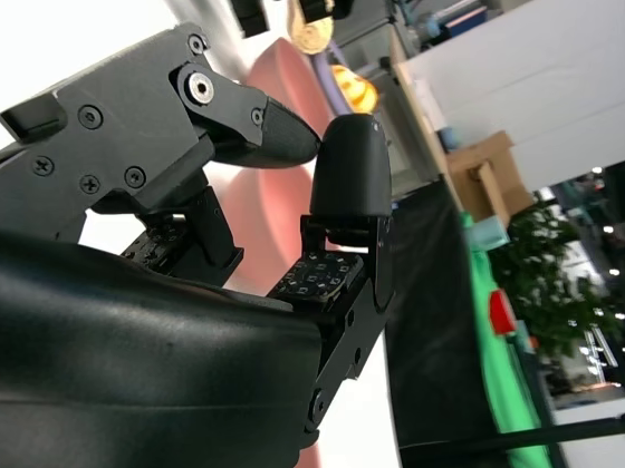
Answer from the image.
(1) Which one is more distant from the lens: point (467, 337) or point (434, 20)?
Solution: Point (434, 20)
(2) Which has the lower depth value, point (559, 172) or point (517, 246)?
Solution: Point (559, 172)
(3) How far do you reckon point (517, 246) is from point (434, 20) in feet?
Solution: Approximately 6.5 ft
(4) distance point (467, 337) and point (507, 197)
I need it in feet.
Solution: Approximately 4.4 ft
(5) does point (580, 31) exceed 10 ft in distance from the camera
Write 1 for yes and 0 for no.
Solution: 0
(6) Estimate the distance between the camera and point (507, 197). I need it in feet.
Solution: Approximately 6.6 ft
(7) Where along the depth axis is point (605, 17), counting from the camera in feet?
Solution: Approximately 5.8 ft
